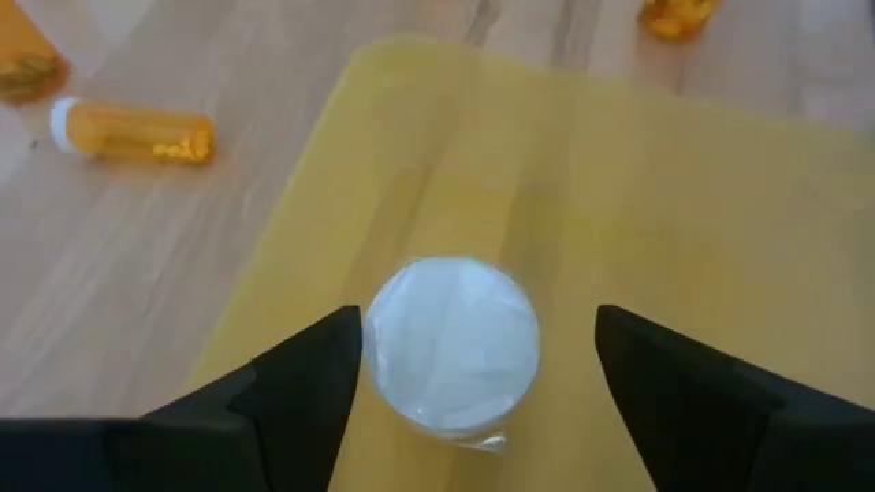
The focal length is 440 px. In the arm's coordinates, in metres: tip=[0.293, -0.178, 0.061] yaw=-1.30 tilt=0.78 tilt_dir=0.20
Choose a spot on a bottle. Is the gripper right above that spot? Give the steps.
Bottle: at (451, 347)
Going straight down, the gripper lands at: (479, 333)
Error right in the image ≈ -0.007 m
Error up in the image ≈ -0.003 m
Image right, in the arm's axes = (cos(yaw), sin(yaw)) = (cos(-1.30), sin(-1.30)) = (0.267, -0.964)
Image up, in the arm's axes = (-sin(yaw), cos(yaw)) = (0.964, 0.267)
Move = error right * image right + error up * image up = -0.007 * (0.267, -0.964) + (-0.003) * (0.964, 0.267) = (-0.005, 0.006) m
New position = tip + move = (0.293, -0.178) + (-0.005, 0.006) = (0.288, -0.172) m
Distance to move = sqrt((-0.005)^2 + 0.006^2) = 0.008 m
Lined up (within 0.02 m)? 0.008 < 0.02, so yes
